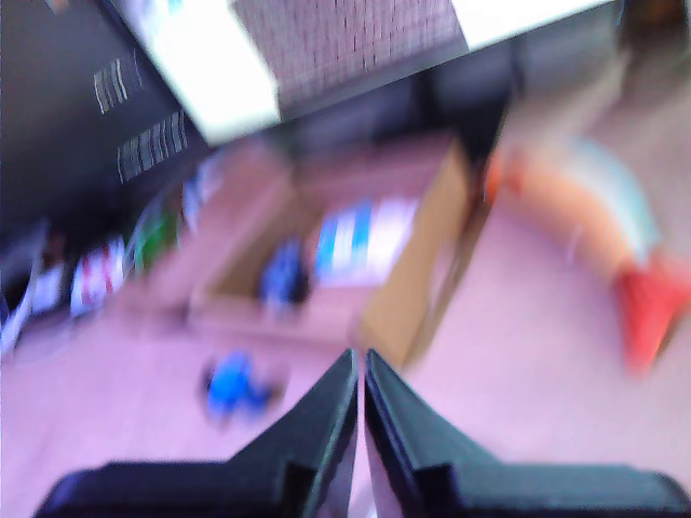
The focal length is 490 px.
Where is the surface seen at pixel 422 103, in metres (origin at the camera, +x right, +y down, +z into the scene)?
(0.100, -0.220, 0.693)

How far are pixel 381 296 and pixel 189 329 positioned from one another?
1.042ft

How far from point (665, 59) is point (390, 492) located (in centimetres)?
52.0

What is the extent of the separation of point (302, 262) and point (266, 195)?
10.6cm

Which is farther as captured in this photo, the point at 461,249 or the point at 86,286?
the point at 86,286

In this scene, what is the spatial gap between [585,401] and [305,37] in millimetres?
479

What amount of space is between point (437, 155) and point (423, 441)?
0.408 m

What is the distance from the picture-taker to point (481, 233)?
44.3cm

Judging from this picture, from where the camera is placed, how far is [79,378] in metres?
0.628

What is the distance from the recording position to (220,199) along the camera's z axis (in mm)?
624

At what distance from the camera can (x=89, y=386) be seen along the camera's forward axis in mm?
597

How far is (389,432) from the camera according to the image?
3.49 inches

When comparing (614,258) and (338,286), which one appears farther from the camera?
(338,286)

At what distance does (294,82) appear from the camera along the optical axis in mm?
620

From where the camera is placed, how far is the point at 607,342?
0.309m

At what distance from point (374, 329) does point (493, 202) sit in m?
0.200

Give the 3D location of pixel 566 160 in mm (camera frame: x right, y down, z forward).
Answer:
(170, -78, 391)

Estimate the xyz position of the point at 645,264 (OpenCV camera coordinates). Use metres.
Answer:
(0.180, 0.004, 0.303)

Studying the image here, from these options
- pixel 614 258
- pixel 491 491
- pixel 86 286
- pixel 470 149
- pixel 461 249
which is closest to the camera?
pixel 491 491

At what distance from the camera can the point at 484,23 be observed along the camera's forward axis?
47.3cm

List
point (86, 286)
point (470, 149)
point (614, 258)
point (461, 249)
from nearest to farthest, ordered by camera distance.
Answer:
point (614, 258) < point (461, 249) < point (470, 149) < point (86, 286)

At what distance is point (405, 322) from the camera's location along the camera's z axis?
0.372 meters
